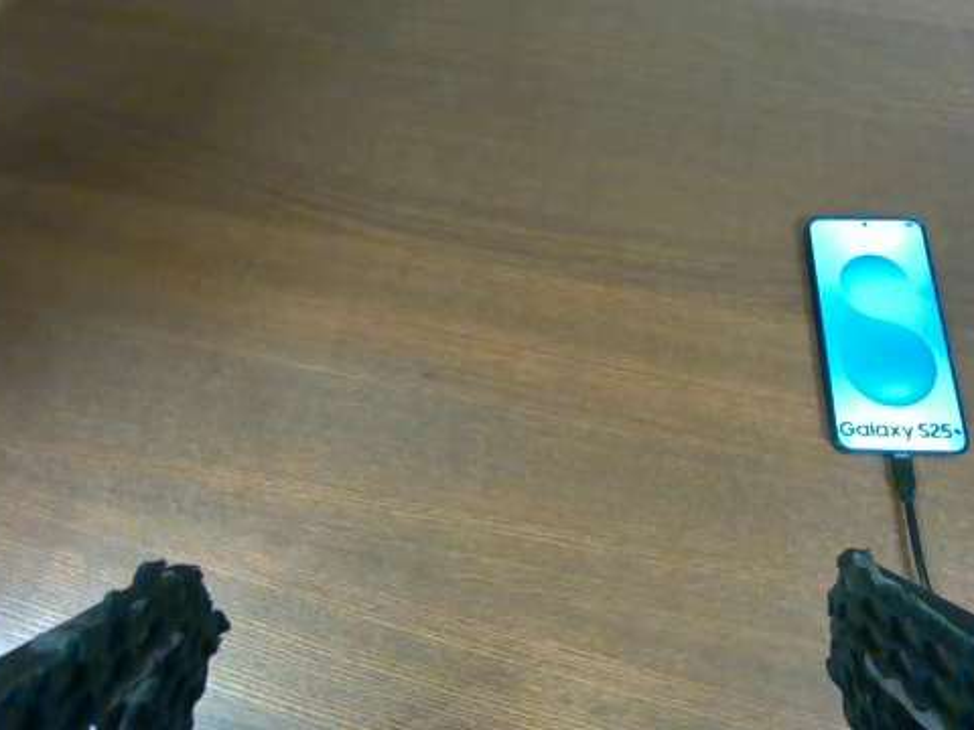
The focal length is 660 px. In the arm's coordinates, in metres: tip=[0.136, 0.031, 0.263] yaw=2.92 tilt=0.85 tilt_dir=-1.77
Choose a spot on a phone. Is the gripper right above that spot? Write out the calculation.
Phone: at (893, 398)
Going straight down, the gripper lands at: (535, 626)
Gap right in the image ≈ 0.211 m
Gap up in the image ≈ 0.127 m
Image right, in the arm's axes = (cos(yaw), sin(yaw)) = (cos(2.92), sin(2.92)) = (-0.976, 0.220)
Image up, in the arm's axes = (-sin(yaw), cos(yaw)) = (-0.220, -0.976)
Move = gap right · image right + gap up · image up = 0.211 · (-0.976, 0.220) + 0.127 · (-0.220, -0.976) = (-0.234, -0.078) m
Goal = tip + move = (0.136, 0.031) + (-0.234, -0.078) = (-0.098, -0.047) m
Length of the move = √((-0.234)² + (-0.078)²) = 0.247 m
Lined up (within 0.02 m)? 0.247 ≥ 0.02, so no
